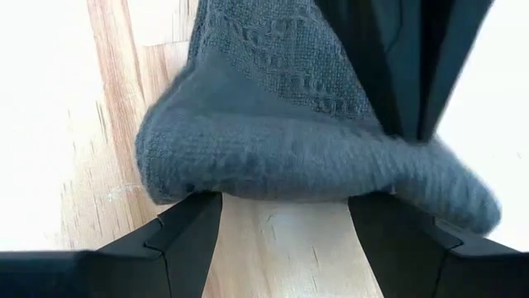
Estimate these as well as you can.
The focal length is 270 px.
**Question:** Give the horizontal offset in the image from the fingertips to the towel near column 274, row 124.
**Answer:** Left by 0.7 centimetres

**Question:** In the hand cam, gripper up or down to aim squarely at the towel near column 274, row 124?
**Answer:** Up

